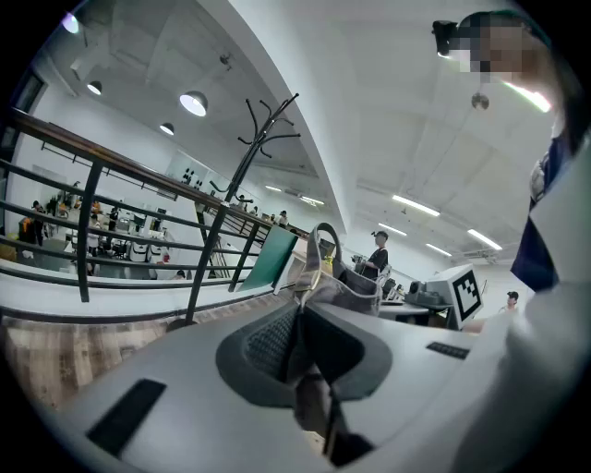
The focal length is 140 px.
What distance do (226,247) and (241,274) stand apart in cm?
416.7

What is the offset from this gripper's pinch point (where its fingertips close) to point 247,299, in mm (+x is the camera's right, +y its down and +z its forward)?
(-623, 735, 1458)

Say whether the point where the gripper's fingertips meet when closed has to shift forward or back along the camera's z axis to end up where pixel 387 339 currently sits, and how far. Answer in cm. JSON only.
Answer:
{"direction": "back", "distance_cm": 5.6}

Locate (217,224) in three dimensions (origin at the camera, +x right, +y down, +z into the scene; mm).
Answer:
(-434, -63, 697)

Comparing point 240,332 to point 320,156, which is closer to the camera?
point 240,332

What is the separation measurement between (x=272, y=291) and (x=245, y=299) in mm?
593

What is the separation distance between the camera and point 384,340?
0.176 ft

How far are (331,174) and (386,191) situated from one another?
248.2cm

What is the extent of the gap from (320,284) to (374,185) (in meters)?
4.694

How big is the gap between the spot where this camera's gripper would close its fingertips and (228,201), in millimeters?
744

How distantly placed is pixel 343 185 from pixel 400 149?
1508 mm

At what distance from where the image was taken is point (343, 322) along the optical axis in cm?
7.5

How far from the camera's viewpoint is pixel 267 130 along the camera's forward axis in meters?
0.681

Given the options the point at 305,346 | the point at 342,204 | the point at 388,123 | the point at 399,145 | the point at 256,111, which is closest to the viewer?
the point at 305,346

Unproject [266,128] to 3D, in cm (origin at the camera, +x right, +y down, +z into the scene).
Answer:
(-17.6, -61.4, 67.5)

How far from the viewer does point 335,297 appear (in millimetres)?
114

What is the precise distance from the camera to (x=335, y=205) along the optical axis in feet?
11.716

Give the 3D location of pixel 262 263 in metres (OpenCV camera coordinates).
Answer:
(-0.405, 0.331, 1.592)

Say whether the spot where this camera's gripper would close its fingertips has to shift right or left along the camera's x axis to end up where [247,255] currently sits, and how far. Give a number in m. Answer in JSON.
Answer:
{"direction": "left", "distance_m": 0.554}

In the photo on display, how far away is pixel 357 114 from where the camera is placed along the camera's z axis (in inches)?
77.12

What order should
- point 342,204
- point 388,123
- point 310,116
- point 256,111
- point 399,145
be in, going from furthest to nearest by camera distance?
point 342,204 → point 256,111 → point 399,145 → point 388,123 → point 310,116

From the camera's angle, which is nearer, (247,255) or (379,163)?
(247,255)

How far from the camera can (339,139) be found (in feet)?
6.689

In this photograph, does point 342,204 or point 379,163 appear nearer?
point 379,163

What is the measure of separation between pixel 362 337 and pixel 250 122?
4.453m

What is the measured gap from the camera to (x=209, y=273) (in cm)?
323.9

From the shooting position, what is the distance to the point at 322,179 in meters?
2.527
